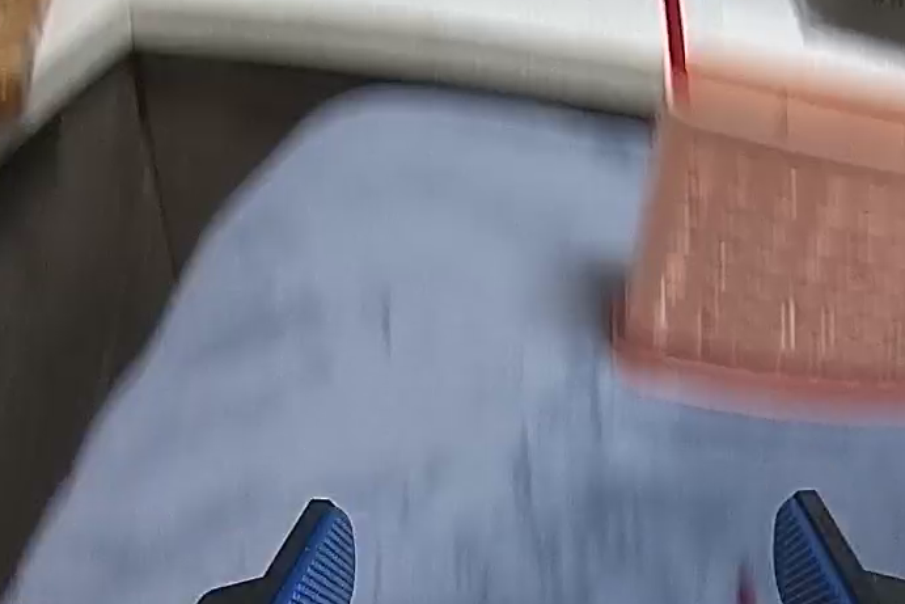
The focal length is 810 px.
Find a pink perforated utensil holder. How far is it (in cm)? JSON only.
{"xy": [829, 250], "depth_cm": 32.9}
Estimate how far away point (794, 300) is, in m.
0.35
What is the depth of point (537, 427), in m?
0.35
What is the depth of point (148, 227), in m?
0.70
